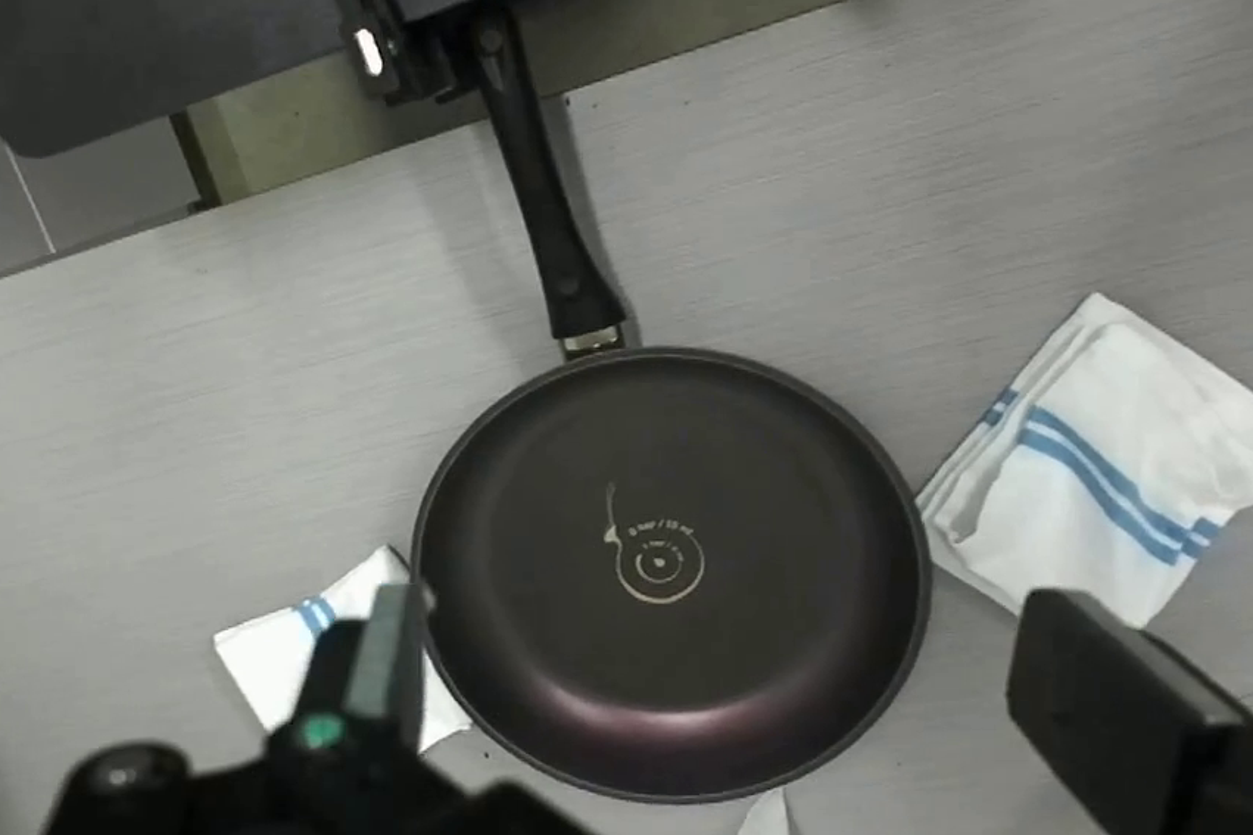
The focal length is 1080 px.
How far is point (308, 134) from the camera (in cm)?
66.0
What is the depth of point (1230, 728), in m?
0.121
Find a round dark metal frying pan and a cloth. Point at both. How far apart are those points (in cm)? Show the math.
Round dark metal frying pan: at (670, 554), depth ≈ 71.7 cm
Cloth: at (1130, 446), depth ≈ 62.8 cm
Difference in the image plane ≈ 26.2 cm
Depth difference = 71.7 - 62.8 = 8.9 cm
Straight-line distance = sqrt(difference in the image plane^2 + depth difference^2) = sqrt(26.2^2 + 8.9^2) = 27.7 cm
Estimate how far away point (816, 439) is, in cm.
66.6
